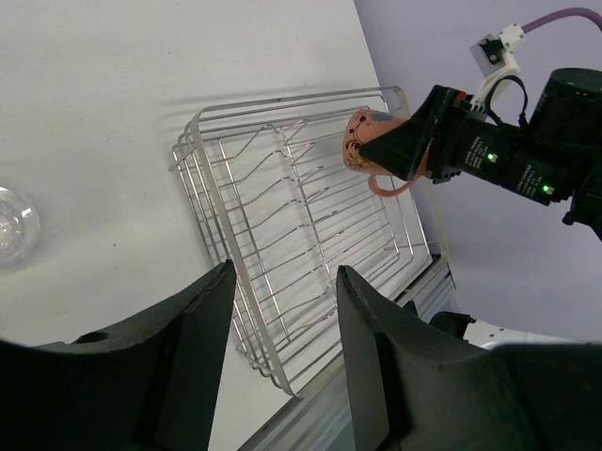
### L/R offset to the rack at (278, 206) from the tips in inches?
1.1in left

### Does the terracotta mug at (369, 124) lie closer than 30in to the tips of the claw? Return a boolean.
True

